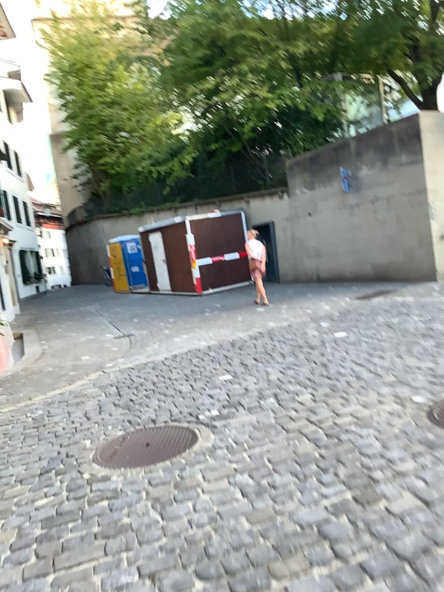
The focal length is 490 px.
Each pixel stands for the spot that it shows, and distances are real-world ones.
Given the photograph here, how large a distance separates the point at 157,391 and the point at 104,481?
1869mm

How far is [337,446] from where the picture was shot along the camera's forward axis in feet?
9.50

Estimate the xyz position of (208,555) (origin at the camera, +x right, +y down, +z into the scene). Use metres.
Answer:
(-0.05, 1.11, 2.04)

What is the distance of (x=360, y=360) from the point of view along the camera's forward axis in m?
4.72

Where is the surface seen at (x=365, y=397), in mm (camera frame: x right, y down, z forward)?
(1088, 815, 3682)

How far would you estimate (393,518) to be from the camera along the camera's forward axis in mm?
2109

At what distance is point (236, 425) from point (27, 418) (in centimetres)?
212

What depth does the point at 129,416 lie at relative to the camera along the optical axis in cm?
409

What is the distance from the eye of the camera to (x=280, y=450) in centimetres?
295

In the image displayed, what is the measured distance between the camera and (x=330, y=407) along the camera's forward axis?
3596 mm

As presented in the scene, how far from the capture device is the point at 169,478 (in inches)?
110

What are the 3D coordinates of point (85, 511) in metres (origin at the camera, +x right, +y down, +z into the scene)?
(-0.71, 1.17, 2.58)

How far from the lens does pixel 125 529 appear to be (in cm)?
234

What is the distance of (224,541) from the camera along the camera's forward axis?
6.95 ft

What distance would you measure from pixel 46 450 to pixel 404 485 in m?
2.51
